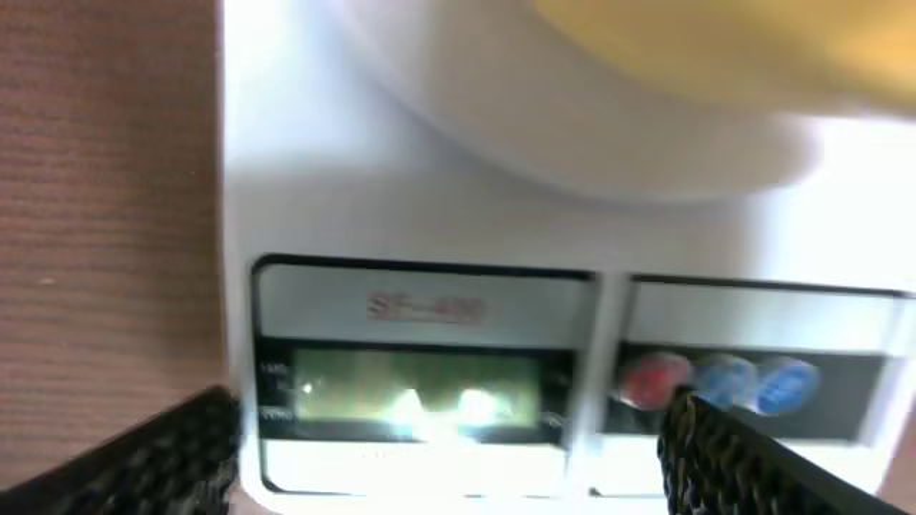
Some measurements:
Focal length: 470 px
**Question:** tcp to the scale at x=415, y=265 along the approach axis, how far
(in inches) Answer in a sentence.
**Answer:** In the pointing direction, the distance still to close between the jaws and the scale at x=415, y=265 is 0.3 inches.

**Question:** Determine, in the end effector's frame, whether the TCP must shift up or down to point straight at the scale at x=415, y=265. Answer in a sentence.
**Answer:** To aim directly at the scale at x=415, y=265, the end effector must shift, in its own frame, up.

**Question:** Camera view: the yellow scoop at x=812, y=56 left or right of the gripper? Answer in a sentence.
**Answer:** Relative to my fingers, the yellow scoop at x=812, y=56 is on my right.

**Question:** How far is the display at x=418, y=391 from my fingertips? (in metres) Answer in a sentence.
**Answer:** The display at x=418, y=391 lies roughly 0.010 metres from the fingertips.

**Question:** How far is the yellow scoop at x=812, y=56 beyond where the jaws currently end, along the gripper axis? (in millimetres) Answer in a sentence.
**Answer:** Counting only the direction the gripper points, the yellow scoop at x=812, y=56 is ahead of the jaw tips by 17 millimetres.

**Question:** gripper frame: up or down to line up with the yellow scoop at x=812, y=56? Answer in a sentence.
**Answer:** In the end effector's frame, pointing straight at the yellow scoop at x=812, y=56 requires the gripper to move up.

